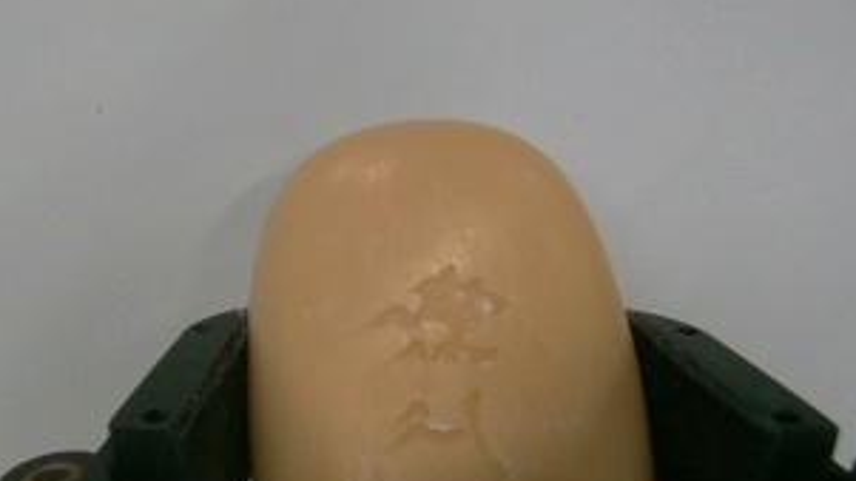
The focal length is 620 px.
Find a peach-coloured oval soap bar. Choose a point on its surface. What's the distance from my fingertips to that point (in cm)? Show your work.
Where the fingertips would meet: at (428, 354), depth: about 11.2 cm
Peach-coloured oval soap bar: at (450, 439), depth: about 7.3 cm
Forward = object depth - fingertip depth = 7.3 - 11.2 = -3.9 cm
Right of the fingertips: about -0.1 cm
Down from the fingertips: about 0.8 cm
Total distance = sqrt(forward^2 + right^2 + down^2) = sqrt((-3.9)^2 + (-0.1)^2 + 0.8^2) = 4.0 cm
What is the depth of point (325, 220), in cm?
8.5
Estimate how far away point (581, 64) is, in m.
0.132
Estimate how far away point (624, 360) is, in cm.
8.2
